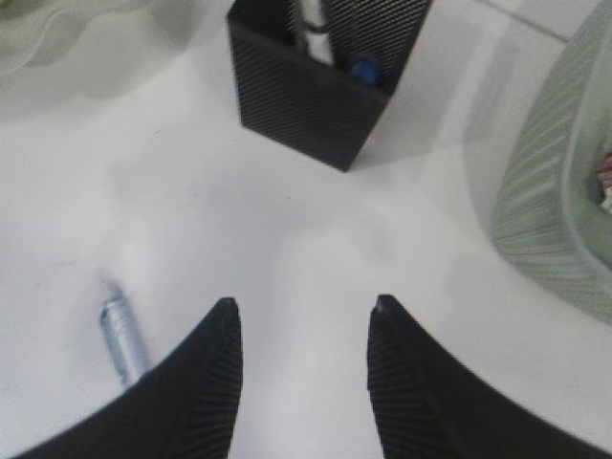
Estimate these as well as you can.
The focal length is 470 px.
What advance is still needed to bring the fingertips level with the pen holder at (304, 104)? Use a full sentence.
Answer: The along-axis distance from the fingertips to the pen holder works out to 4.8 in.
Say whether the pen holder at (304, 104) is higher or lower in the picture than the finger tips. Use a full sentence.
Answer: In the picture, the pen holder at (304, 104) appears higher than the finger tips.
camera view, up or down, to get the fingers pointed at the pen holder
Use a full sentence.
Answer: Judging by the wrist camera, the tool tip reaches alignment with the pen holder by moving up.
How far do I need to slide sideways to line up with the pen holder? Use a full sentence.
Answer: The horizontal offset in the image from the tool tip to the pen holder is 0.1 in right.
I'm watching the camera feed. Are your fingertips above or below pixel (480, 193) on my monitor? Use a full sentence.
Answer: In the picture, the fingertips are below pixel (480, 193).
